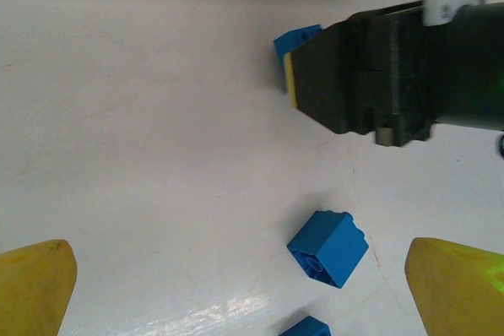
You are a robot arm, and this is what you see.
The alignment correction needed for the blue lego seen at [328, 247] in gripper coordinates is 5.9 cm to the right and 8.9 cm down.
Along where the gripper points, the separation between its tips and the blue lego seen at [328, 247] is 9.3 cm.
